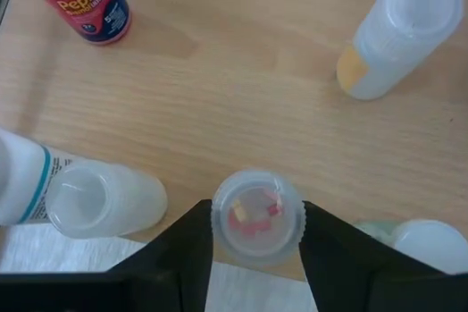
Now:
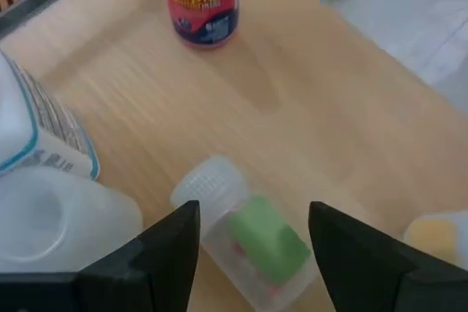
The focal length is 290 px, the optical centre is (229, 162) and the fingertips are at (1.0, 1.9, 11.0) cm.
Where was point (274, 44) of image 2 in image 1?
[166, 2]
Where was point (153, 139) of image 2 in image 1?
[125, 127]
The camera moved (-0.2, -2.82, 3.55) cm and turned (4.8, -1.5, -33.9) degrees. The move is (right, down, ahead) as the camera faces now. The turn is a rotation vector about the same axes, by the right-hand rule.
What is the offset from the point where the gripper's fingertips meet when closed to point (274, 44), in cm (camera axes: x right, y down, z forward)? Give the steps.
In image 1: (166, 2)
Lens distortion: small
Without the rotation = (166, 2) rotated by (-4.8, 1.5, 33.9) degrees = (265, 26)
Disparity in y = 26 − 44 = -18 px
Pixels from centre = 26 − 162 = -136 px
Depth = (focal length × move down − pixels from centre × move ahead) ÷ disparity = (290 × (-2.82) − (-136) × 3.55) ÷ (-18) = (-817.8 − (-482.8)) ÷ (-18) = -335 ÷ (-18) = 18.6 cm
Right of the camera = (x − centre x) × depth ÷ focal length = (274 − 229) × 18.6 ÷ 290 = 2.9 cm
Down from the camera = (y − centre y) × depth ÷ focal length = (44 − 162) × 18.6 ÷ 290 = -7.6 cm
Offset = (right, down, depth) − fingertips = (2.9, -7.6, 18.6) − (1.0, 1.9, 11.0) = (1.9, -9.5, 7.6) cm
Between the fingers? no
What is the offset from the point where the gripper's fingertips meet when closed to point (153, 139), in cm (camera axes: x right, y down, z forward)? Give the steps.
In image 1: (125, 127)
Lens distortion: small
Without the rotation = (125, 127) rotated by (-4.8, 1.5, 33.9) degrees = (164, 102)
Disparity in y = 102 − 139 = -37 px
Pixels from centre = 102 − 162 = -60 px
Depth = (focal length × move down − pixels from centre × move ahead) ÷ disparity = (290 × (-2.82) − (-60) × 3.55) ÷ (-37) = (-817.8 − (-213)) ÷ (-37) = -604.8 ÷ (-37) = 16.3 cm
Right of the camera = (x − centre x) × depth ÷ focal length = (153 − 229) × 16.3 ÷ 290 = -4.3 cm
Down from the camera = (y − centre y) × depth ÷ focal length = (139 − 162) × 16.3 ÷ 290 = -1.3 cm
Offset = (right, down, depth) − fingertips = (-4.3, -1.3, 16.3) − (1.0, 1.9, 11.0) = (-5.3, -3.2, 5.3) cm
Between the fingers? no
